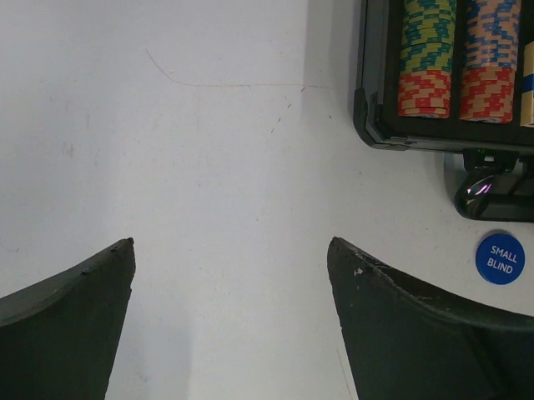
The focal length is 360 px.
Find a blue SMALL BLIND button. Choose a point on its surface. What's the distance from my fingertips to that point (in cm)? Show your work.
Where the fingertips would meet: pixel (229, 246), depth ≈ 14.9 cm
Blue SMALL BLIND button: pixel (500, 258), depth ≈ 34.0 cm
Ahead = object depth - fingertip depth = 34.0 - 14.9 = 19.1 cm
Right of the fingertips ≈ 25.7 cm
Down from the fingertips ≈ 3.7 cm
Total distance = sqrt(ahead^2 + right^2 + down^2) = sqrt(19.1^2 + 25.7^2 + 3.7^2) = 32.2 cm
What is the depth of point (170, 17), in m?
0.304
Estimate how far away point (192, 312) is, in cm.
31.1
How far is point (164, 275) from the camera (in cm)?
30.8
